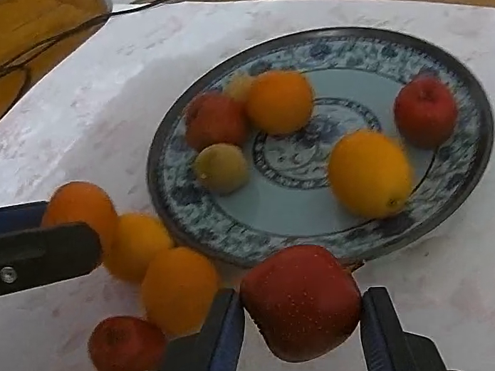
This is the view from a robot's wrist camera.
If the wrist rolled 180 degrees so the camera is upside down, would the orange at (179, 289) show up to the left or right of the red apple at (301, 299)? right
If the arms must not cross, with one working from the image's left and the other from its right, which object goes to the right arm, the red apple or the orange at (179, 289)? the red apple
